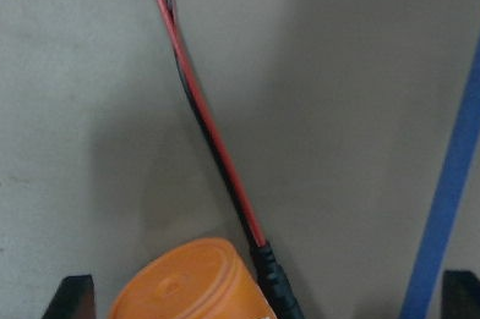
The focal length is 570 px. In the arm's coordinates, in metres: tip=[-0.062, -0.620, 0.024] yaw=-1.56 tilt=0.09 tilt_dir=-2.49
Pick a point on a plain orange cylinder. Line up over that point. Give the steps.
Plain orange cylinder: at (192, 315)
Spot straight below the gripper: (249, 229)
Error right in the picture ≈ -0.020 m
Error up in the picture ≈ -0.006 m
Picture right, in the arm's axes = (cos(yaw), sin(yaw)) = (cos(-1.56), sin(-1.56)) = (0.011, -1.000)
Picture up, in the arm's axes = (-sin(yaw), cos(yaw)) = (1.000, 0.011)
Move = error right × picture right + error up × picture up = -0.020 × (0.011, -1.000) + (-0.006) × (1.000, 0.011) = (-0.006, 0.020) m
Goal = tip + move = (-0.062, -0.620) + (-0.006, 0.020) = (-0.068, -0.600) m
Length of the move = √((-0.006)² + 0.020²) = 0.021 m
Lined up to begin with (within 0.02 m)? 0.021 ≥ 0.02, so no
